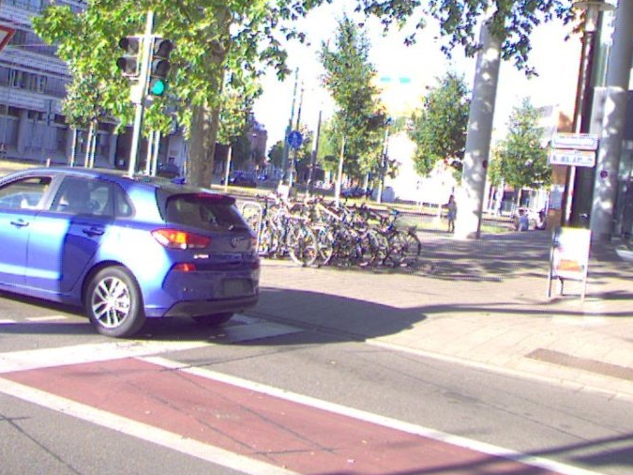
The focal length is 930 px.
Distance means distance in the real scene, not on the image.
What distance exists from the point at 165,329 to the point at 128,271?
1.19 meters

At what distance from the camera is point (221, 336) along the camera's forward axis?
9288 millimetres

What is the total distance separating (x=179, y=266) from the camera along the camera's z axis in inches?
322

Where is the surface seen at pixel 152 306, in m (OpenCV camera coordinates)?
(-1.47, 0.59, 8.19)

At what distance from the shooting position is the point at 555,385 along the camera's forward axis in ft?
29.9

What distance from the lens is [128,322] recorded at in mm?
8407

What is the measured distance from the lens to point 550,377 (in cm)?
933

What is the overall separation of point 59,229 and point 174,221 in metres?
1.23

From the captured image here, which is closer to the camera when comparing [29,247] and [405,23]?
[29,247]

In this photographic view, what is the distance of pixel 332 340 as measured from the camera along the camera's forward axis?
9.99 metres

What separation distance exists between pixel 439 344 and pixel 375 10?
1281 cm

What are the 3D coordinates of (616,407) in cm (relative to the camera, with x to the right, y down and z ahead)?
(262, 143, 840)

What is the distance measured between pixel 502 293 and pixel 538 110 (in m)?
38.8

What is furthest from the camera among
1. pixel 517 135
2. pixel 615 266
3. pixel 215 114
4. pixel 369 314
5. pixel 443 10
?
pixel 517 135

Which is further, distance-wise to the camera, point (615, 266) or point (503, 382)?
point (615, 266)

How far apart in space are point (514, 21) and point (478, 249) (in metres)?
9.54

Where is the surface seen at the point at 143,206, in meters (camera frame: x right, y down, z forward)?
(-1.61, -0.28, 8.47)

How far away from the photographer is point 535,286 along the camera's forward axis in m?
18.9

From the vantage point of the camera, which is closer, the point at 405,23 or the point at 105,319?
the point at 105,319

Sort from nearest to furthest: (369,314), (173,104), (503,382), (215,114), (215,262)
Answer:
(215,262) < (503,382) < (369,314) < (173,104) < (215,114)

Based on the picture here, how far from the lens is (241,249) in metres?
8.69

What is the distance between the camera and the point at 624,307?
17.2m

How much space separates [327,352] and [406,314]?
9.25ft
